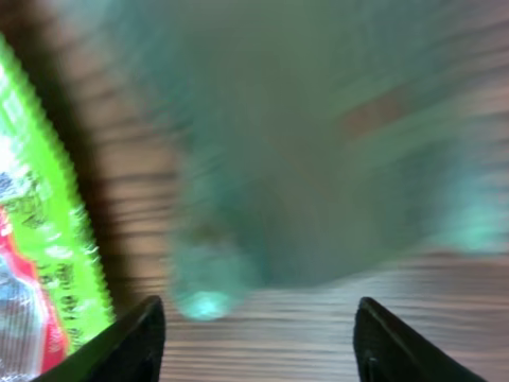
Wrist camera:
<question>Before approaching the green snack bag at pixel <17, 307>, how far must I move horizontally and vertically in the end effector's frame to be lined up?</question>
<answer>left 91 mm, down 23 mm</answer>
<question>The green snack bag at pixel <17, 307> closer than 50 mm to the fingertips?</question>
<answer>no</answer>
